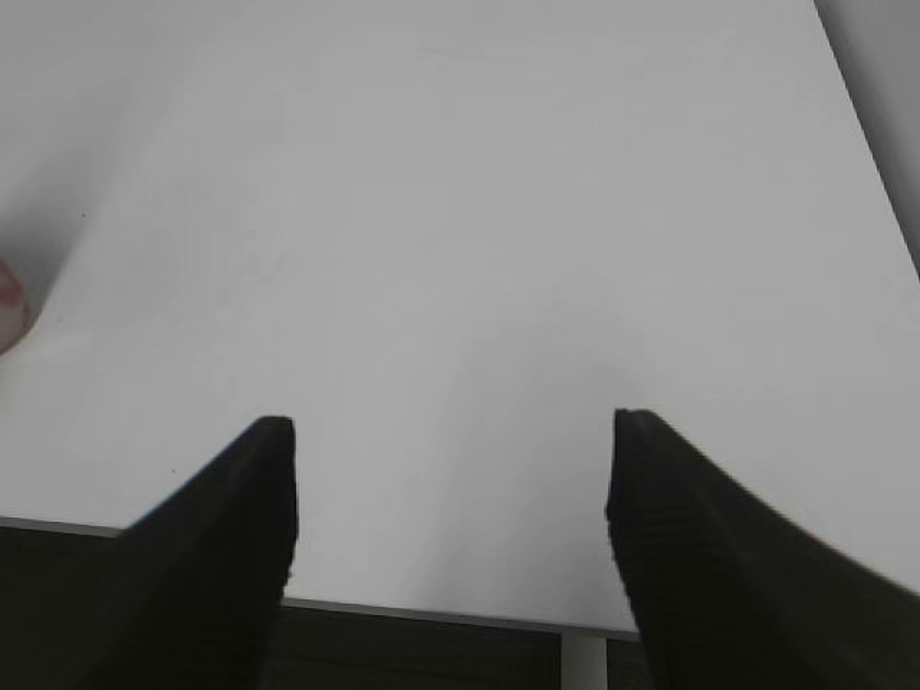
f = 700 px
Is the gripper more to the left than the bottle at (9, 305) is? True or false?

False

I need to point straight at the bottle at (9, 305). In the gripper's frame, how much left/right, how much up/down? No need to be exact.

0.25 metres left; 0.08 metres down

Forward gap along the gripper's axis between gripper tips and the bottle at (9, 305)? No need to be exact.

About 0.27 metres

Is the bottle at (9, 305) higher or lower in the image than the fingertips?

Higher

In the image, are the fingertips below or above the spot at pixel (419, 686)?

Above

